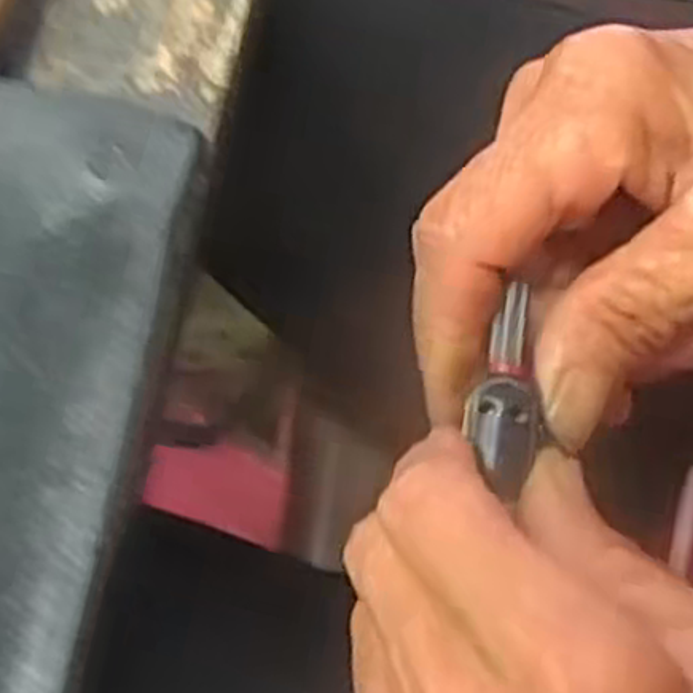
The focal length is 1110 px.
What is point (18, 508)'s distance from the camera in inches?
8.66

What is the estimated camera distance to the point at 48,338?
0.232 meters

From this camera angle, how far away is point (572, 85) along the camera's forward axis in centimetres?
20.8

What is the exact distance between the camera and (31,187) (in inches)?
9.51

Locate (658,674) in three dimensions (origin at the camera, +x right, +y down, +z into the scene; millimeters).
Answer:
(44, 47, 172)

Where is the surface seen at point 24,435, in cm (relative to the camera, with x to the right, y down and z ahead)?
(-6.7, 1.9, 22.5)

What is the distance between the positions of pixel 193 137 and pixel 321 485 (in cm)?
27.9

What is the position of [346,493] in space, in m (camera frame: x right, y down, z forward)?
(-0.001, 0.065, 0.507)

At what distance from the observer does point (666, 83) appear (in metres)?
0.208

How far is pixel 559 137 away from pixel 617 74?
0.015 m

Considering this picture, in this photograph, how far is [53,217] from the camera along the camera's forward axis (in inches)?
9.46

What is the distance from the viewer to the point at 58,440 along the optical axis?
225 mm

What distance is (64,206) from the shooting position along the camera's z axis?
0.241m

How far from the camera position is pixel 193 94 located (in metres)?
0.265

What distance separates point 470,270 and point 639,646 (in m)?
0.075
